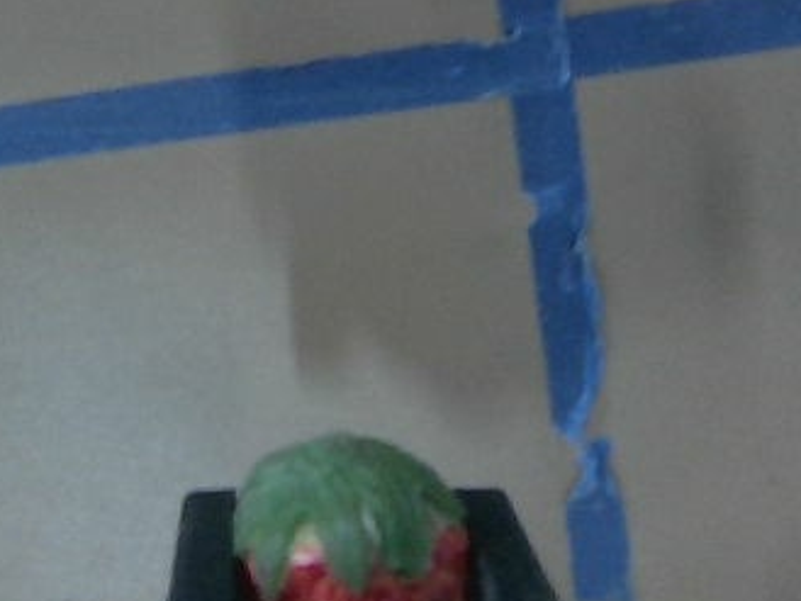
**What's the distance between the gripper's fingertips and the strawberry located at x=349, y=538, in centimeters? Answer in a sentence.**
From the end effector fingertips to the strawberry located at x=349, y=538 it is 3.4 cm.

